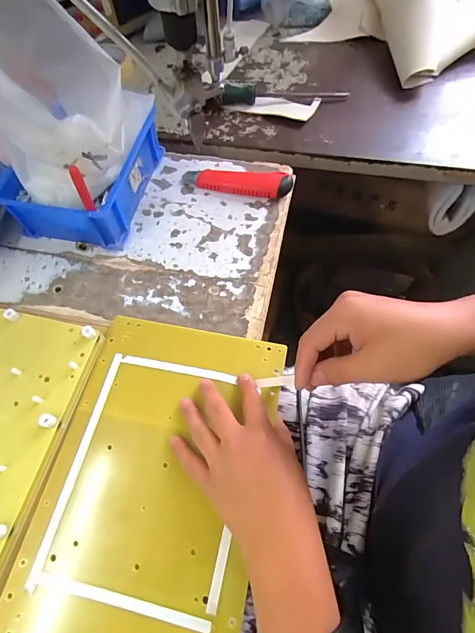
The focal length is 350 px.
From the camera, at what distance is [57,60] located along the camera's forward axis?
0.423 metres

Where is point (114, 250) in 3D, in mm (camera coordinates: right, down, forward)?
(-154, -80, 446)

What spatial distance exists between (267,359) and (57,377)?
214 mm

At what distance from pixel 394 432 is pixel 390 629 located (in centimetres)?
19.3

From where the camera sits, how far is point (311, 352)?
0.903 ft

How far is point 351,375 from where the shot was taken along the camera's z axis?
26.9 centimetres

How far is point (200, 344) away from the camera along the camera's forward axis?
1.244 ft

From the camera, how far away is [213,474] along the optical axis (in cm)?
28.5

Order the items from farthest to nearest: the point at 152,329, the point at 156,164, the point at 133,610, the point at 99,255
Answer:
the point at 156,164, the point at 99,255, the point at 152,329, the point at 133,610

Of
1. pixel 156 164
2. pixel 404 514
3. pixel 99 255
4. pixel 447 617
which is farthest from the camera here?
pixel 156 164

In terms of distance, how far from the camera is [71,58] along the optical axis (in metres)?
0.410

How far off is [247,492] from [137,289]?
258mm

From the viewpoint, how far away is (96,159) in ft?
1.262

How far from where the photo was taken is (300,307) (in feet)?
3.692

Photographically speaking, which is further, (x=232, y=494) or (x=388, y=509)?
(x=388, y=509)

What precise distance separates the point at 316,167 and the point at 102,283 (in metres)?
0.354

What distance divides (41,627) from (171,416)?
190mm

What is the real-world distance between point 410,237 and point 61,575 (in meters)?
0.927

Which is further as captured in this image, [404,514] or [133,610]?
[404,514]

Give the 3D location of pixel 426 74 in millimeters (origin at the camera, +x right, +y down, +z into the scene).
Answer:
(296, -377, 581)

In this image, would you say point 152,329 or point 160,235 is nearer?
point 152,329

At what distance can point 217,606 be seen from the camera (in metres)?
0.270

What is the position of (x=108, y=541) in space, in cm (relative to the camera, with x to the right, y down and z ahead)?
(-11.2, 19.5, 29.5)
